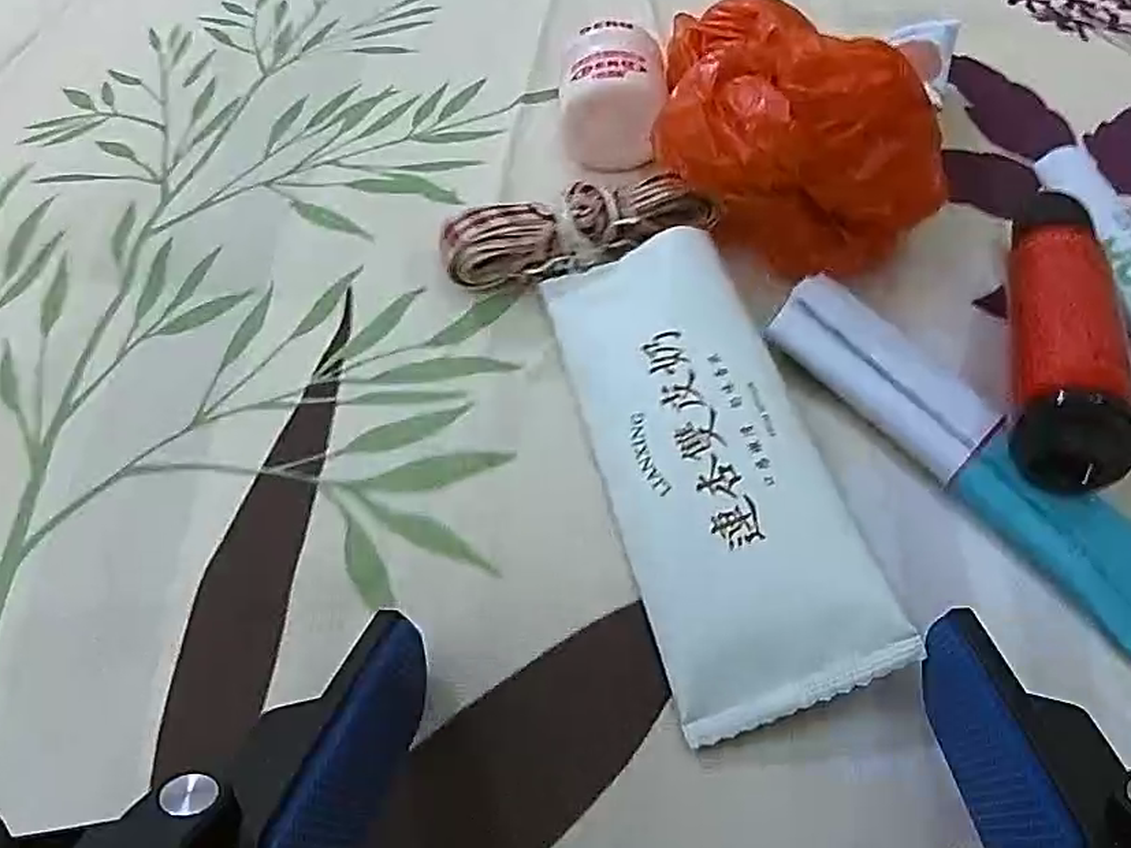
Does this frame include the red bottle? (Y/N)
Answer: Y
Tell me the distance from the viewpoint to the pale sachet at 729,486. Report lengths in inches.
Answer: 5.1
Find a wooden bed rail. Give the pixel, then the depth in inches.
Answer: Not visible
